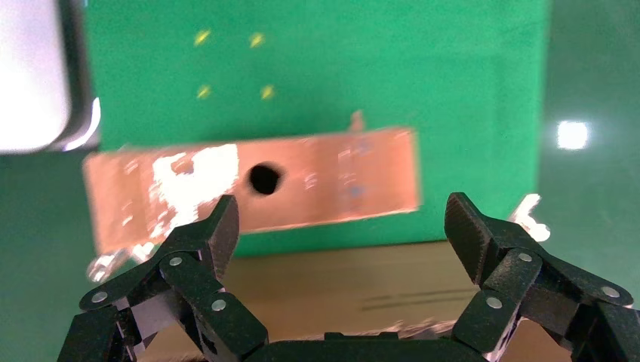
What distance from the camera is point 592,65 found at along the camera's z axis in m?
0.367

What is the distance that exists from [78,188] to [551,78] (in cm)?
52.3

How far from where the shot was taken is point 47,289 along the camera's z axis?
1.146 feet

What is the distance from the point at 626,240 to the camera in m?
0.399

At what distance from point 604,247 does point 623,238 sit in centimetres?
2.5

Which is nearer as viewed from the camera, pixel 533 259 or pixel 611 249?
pixel 533 259

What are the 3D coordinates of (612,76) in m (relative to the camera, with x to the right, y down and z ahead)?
(0.330, -0.123, 0.370)

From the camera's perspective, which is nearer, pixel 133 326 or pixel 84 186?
pixel 133 326

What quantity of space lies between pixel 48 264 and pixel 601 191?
62.9 centimetres

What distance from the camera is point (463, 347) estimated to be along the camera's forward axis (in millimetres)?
68

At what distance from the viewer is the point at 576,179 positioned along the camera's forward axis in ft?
1.259

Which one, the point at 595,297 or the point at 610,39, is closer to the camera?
the point at 595,297

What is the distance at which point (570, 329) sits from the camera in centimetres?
9.6

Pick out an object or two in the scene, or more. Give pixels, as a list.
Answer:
- carton wall (340,294)

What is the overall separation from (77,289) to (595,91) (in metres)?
0.617

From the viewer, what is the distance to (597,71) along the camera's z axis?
1.209 ft

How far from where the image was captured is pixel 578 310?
9.2 cm

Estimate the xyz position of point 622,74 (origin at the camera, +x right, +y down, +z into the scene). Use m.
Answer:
(0.341, -0.126, 0.371)
